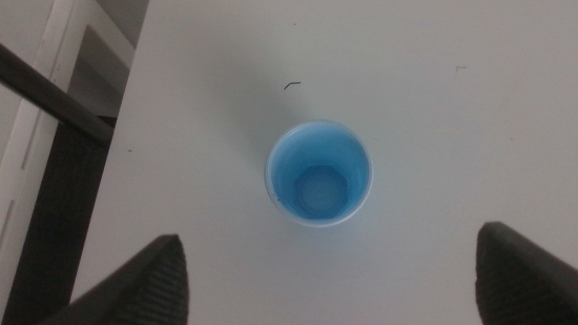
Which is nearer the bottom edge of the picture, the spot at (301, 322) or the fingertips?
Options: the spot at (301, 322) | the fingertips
the spot at (301, 322)
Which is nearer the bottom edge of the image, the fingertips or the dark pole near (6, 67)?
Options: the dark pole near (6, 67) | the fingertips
the fingertips
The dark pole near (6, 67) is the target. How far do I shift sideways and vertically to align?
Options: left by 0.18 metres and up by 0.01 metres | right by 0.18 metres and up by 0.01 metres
left by 0.18 metres and up by 0.01 metres
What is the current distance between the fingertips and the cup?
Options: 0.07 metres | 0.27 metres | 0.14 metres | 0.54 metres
0.27 metres
